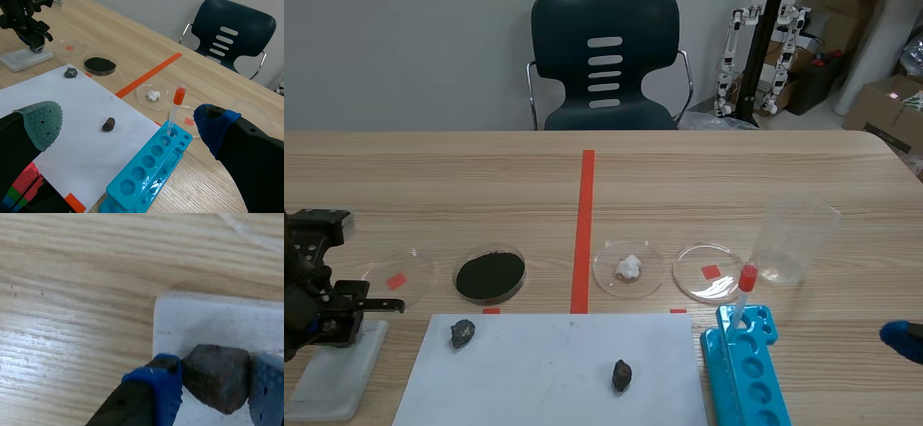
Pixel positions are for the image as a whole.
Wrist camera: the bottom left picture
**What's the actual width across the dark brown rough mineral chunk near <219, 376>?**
approx. 0.028 m

